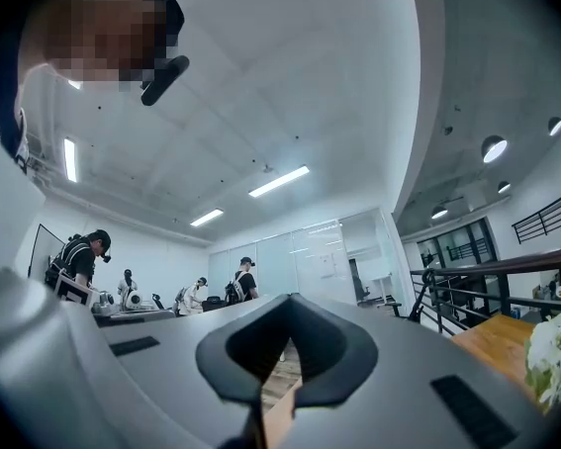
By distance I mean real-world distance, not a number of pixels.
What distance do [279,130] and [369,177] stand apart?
2.159m

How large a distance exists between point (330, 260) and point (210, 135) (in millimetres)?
3504

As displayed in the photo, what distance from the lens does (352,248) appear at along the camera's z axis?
3629 mm

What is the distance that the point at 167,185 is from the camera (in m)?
3.628

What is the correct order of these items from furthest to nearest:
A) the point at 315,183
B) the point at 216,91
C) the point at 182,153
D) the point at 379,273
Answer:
the point at 379,273 > the point at 315,183 > the point at 182,153 > the point at 216,91

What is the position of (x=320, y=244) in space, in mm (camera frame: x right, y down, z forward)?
(866, 448, 3194)

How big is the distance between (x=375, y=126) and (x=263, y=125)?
1.904 meters

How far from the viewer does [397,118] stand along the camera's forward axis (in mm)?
1048

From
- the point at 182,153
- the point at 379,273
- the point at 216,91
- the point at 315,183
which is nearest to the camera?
the point at 216,91

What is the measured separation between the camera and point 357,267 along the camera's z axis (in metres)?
4.941

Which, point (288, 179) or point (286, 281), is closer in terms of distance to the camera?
point (288, 179)

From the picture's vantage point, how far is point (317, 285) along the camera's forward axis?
9.770 ft

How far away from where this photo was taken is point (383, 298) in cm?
397.1

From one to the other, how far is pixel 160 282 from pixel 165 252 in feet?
3.136

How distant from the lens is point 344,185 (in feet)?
10.543

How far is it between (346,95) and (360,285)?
5.549m

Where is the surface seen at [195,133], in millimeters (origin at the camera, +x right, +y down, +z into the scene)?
(-1666, -1759, 2432)

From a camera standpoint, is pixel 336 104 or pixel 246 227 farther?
pixel 246 227

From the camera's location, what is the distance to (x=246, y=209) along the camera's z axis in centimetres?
468.3

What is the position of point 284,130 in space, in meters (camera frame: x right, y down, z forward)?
(0.060, -1.797, 2.563)

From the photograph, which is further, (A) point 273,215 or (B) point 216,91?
(A) point 273,215

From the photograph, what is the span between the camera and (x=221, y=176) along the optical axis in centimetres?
360.6

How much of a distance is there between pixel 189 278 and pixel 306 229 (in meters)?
4.236
